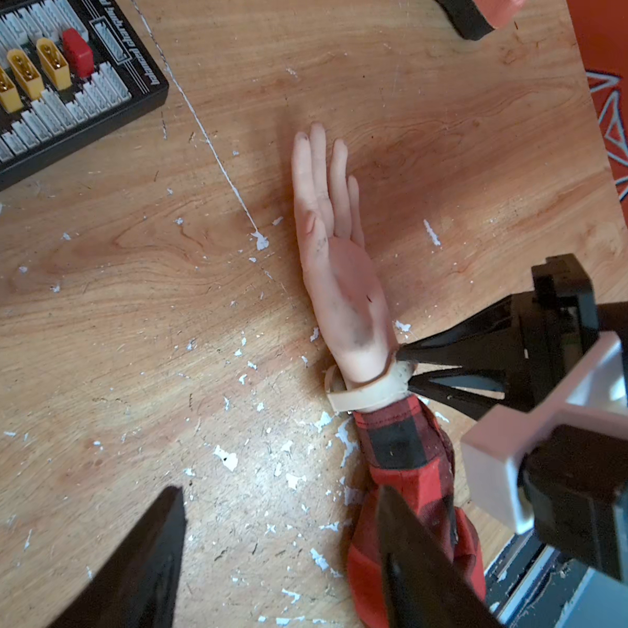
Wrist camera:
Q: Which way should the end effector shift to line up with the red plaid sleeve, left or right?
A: Right.
